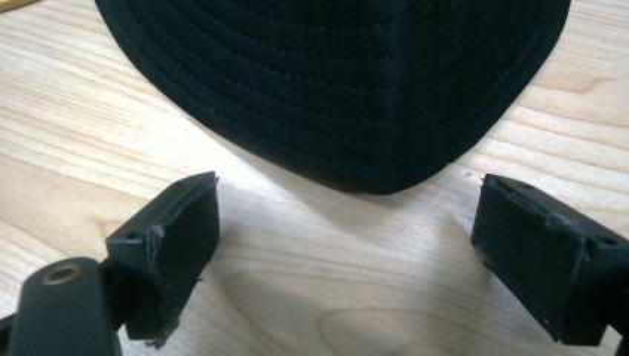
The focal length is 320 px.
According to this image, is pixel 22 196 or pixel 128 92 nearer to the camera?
pixel 22 196

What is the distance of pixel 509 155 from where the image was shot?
115mm

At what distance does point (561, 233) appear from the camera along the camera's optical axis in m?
0.062

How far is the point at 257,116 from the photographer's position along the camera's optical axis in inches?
4.27

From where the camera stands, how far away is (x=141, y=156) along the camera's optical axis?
0.116m

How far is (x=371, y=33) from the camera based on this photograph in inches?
3.11

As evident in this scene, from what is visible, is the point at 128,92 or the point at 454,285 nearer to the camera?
the point at 454,285

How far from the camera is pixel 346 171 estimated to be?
93 millimetres

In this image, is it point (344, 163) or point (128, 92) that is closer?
point (344, 163)

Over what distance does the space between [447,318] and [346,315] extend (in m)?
0.028

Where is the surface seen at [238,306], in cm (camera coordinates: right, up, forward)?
(-2.2, -3.7, 9.2)

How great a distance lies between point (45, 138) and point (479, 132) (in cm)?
16.0

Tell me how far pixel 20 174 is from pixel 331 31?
119mm

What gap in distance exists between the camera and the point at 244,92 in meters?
0.111

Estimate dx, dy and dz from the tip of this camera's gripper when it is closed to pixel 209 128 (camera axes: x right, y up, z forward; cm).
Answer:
(-4.7, 2.5, 0.7)

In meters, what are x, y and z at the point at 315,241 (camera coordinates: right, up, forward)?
(0.000, -0.020, 0.101)

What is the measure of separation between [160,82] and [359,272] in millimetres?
105

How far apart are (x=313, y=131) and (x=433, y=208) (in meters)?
0.047

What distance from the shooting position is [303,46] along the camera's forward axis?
0.310 ft

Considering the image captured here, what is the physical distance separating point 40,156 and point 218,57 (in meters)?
0.075

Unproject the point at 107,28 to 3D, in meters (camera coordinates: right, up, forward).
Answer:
(-0.097, 0.070, 0.150)

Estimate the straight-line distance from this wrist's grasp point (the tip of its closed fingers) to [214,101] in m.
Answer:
0.057

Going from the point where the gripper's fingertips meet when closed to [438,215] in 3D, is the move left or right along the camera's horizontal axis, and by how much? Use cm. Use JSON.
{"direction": "right", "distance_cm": 3.2}

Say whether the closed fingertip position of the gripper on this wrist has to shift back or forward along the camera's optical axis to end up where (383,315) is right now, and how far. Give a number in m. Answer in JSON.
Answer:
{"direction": "back", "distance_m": 0.021}

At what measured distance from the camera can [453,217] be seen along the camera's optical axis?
0.104 metres
